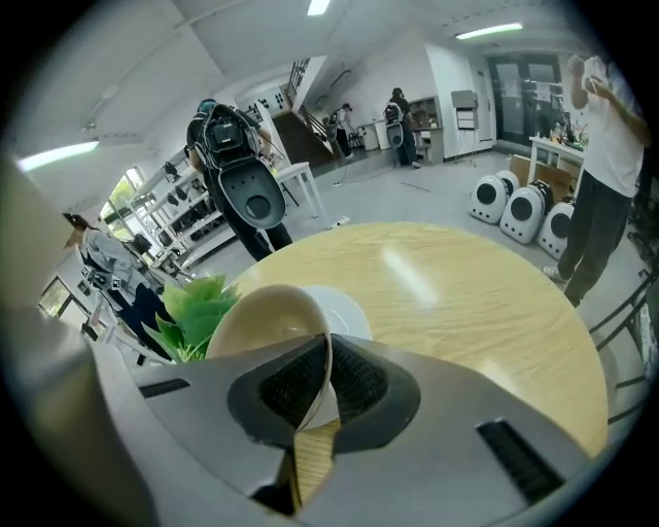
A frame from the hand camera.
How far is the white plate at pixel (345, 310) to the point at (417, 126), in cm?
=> 372.5
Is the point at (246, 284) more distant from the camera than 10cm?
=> yes
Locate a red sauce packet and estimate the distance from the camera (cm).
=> red sauce packet not found
